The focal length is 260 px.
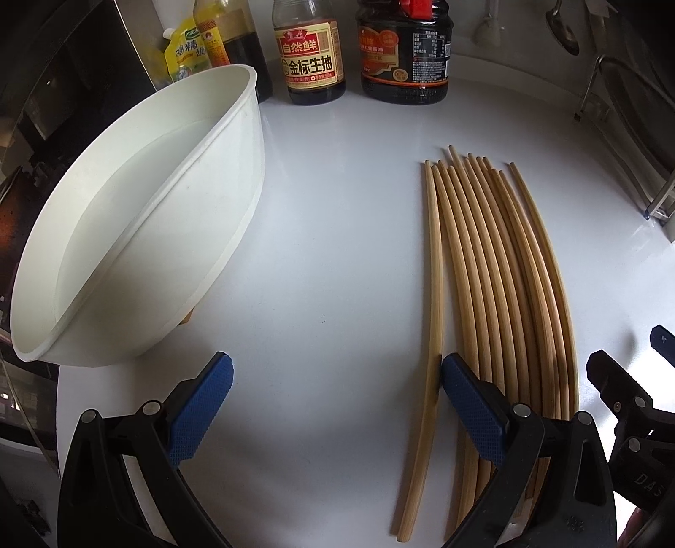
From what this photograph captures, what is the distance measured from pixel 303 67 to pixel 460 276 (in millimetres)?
242

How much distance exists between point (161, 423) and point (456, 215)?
17.8 centimetres

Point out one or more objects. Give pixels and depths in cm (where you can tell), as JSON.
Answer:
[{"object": "dark jar", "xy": [402, 55]}, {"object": "white paper bowl", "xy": [139, 219], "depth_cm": 6.8}]

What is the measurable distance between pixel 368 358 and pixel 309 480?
69 mm

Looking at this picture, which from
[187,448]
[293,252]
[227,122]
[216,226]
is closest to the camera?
[187,448]

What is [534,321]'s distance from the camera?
0.360 feet

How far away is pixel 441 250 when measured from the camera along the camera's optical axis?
0.14 meters

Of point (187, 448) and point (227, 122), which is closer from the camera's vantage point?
point (187, 448)

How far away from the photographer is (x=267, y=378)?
12.0 centimetres

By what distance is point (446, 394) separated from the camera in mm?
107

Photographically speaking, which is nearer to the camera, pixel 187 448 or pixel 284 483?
pixel 187 448

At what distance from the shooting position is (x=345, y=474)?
3.78 inches

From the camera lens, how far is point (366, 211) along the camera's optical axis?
0.16m

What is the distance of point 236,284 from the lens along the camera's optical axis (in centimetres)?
14.6

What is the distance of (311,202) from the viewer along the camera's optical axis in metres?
0.17

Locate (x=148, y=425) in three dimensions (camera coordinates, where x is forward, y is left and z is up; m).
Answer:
(0.053, 0.057, -0.043)

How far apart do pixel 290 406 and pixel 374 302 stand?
0.222ft

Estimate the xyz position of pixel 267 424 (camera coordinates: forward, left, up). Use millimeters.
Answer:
(110, 34, -70)
